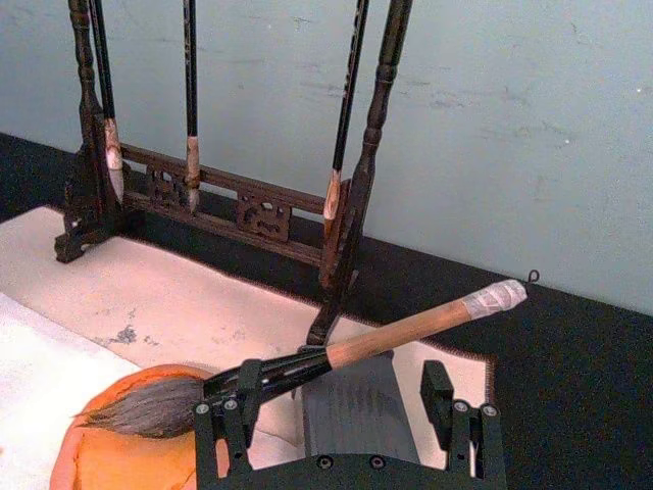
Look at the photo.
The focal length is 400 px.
Q1. The spot at (329,147) from the spot at (539,339), distance (centimeters)? Round it.
A1. Roughly 29 centimeters.

Q2. Between the spot at (186,18) and the spot at (531,81), how far is it (centimeters)? Round it.
A2. Roughly 30 centimeters.

Q3. How far into the scene is the spot at (329,147), counting from the camera (centimeters)? Round it.
A3. Roughly 46 centimeters.

Q4. please estimate depth for the spot at (539,339)
[centimeters] Round it.
A4. Roughly 36 centimeters.

Q5. Quick one: depth of the spot at (531,81) (centimeters)? Round it.
A5. Roughly 36 centimeters.

Q6. Find the distance between the spot at (186,18) and the camera. [centimeters] Round it.
A6. Roughly 27 centimeters.

Q7. Which one is farther, camera-wise: the spot at (581,218) or the spot at (28,169)?
A7. The spot at (28,169).

